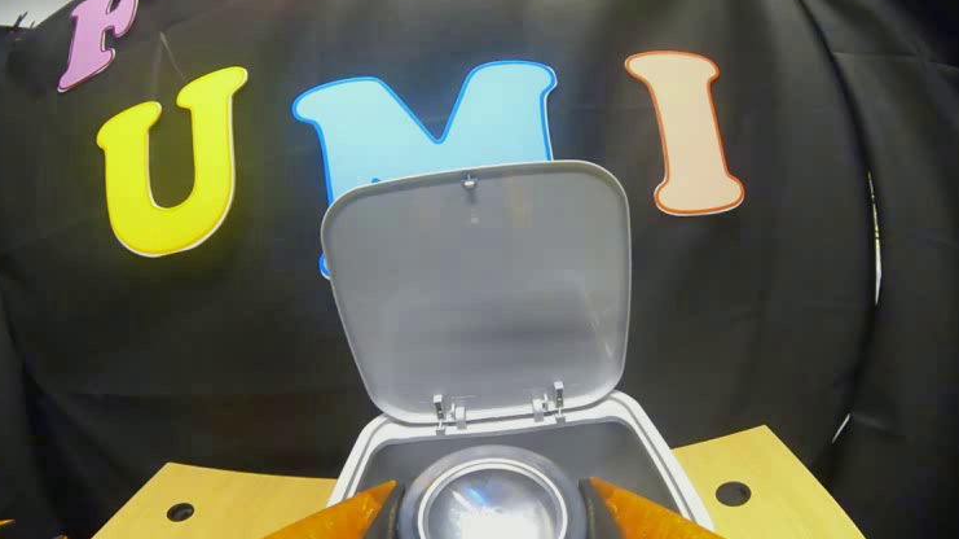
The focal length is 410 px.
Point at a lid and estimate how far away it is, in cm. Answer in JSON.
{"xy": [476, 253], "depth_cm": 25.9}
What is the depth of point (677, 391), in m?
0.613
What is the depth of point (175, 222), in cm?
45.1
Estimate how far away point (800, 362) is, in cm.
61.5
